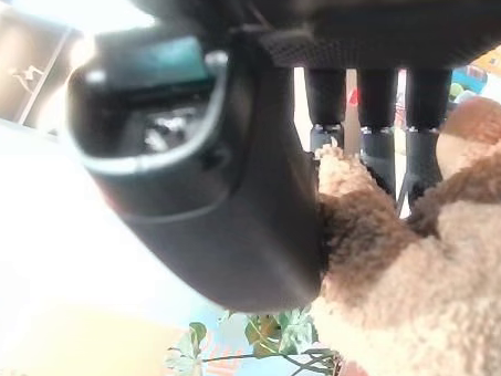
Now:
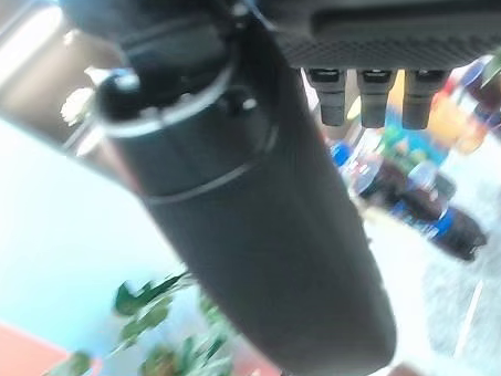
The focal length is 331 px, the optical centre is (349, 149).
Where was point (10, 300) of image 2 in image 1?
[126, 292]
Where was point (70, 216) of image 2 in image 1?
hidden
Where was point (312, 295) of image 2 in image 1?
moved
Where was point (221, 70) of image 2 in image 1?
moved
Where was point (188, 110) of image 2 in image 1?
moved
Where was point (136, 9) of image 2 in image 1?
moved
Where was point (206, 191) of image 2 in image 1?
on the gripper
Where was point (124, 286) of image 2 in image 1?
hidden
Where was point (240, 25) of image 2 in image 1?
on the gripper
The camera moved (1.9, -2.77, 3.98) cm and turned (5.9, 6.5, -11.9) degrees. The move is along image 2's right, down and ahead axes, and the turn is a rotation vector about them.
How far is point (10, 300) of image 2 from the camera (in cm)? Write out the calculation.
In image 1: (126, 292)
Lens distortion: too large to triangulate
Estimated depth ≈ 111.6 cm
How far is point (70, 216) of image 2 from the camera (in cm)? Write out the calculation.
In image 1: hidden, so can't triangulate
Estimated depth ≈ 122.7 cm
